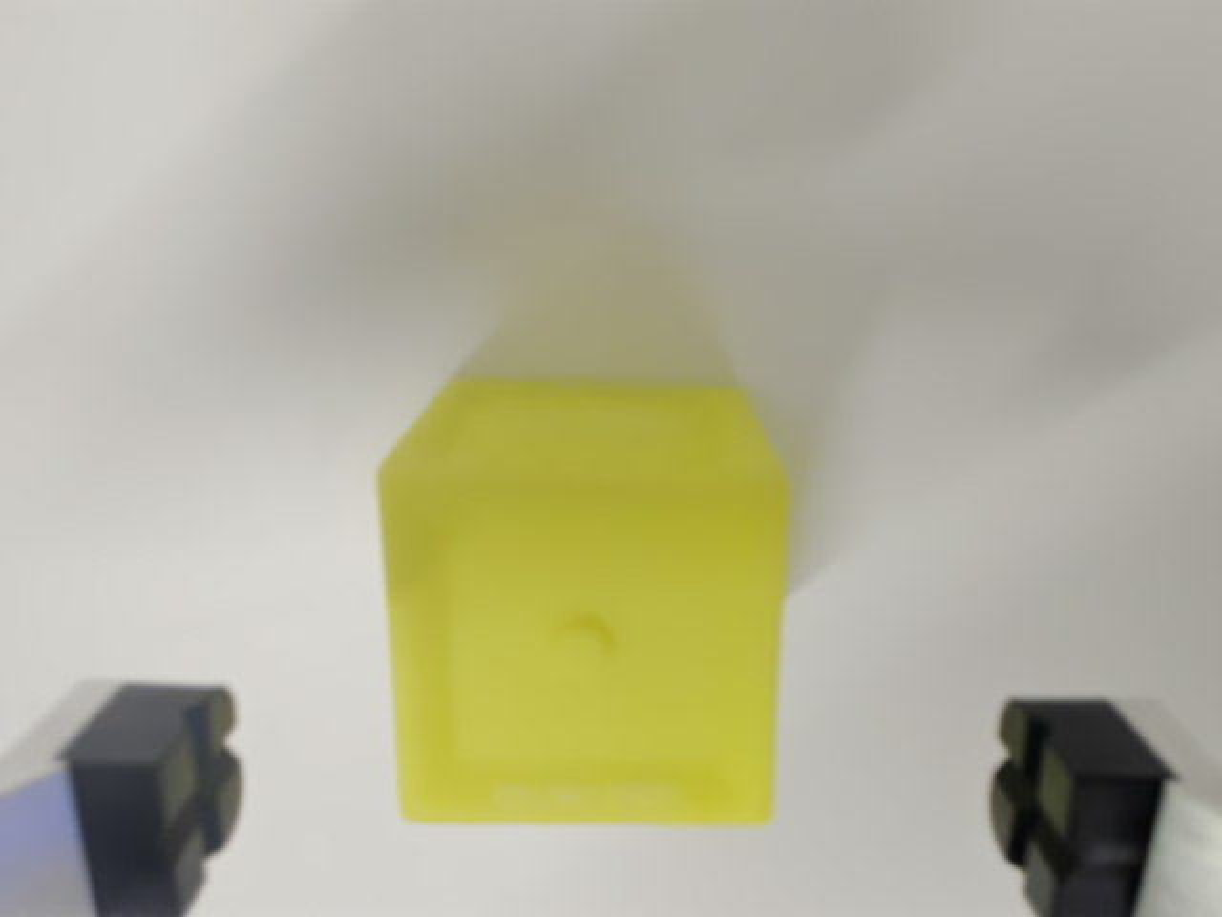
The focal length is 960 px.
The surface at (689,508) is 5.2 cm above the table.
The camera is 17.3 cm above the table.
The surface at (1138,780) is 9.5 cm above the table.
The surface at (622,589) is 5.2 cm above the table.
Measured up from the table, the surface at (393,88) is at 0.0 cm.
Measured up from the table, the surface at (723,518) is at 5.2 cm.
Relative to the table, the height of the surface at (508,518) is 5.2 cm.
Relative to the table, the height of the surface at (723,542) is 5.2 cm.
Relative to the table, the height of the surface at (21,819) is 10.3 cm.
